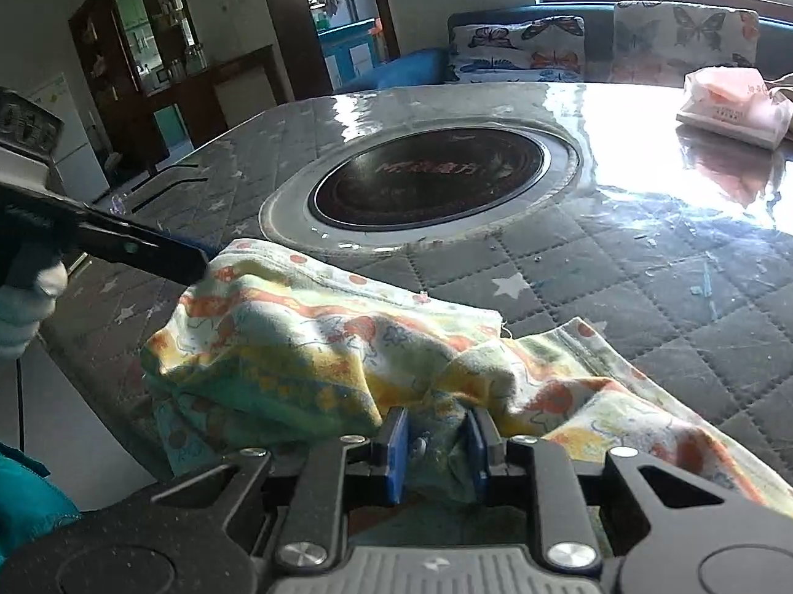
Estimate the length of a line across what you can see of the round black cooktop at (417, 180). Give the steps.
Actual size ~ 23.6 cm
Edge pixels: (309, 204), (548, 152)
Apparent size = sqrt((548 - 309)**2 + (204 - 152)**2) = 245 px
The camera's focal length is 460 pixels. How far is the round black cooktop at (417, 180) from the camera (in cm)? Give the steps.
Depth = focal length * actual size / apparent size = 460 * 23.6 / 245 = 44.3 cm
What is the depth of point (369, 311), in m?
0.172
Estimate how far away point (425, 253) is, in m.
0.311
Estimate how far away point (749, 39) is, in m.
1.233
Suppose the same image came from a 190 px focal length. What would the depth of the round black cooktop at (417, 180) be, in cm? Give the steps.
Depth = focal length * actual size / apparent size = 190 * 23.6 / 245 = 18.3 cm
